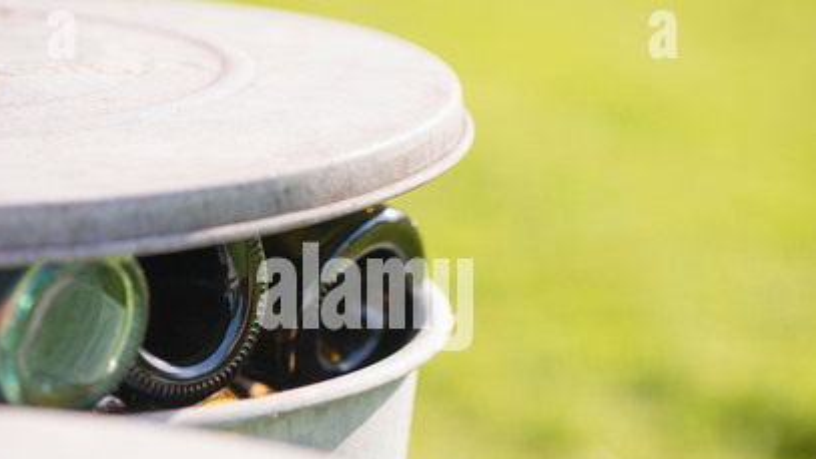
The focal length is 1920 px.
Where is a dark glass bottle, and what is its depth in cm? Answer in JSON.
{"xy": [315, 291], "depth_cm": 77.7}
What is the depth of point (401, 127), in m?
0.74
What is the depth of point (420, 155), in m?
0.74
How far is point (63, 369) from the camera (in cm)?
68.5
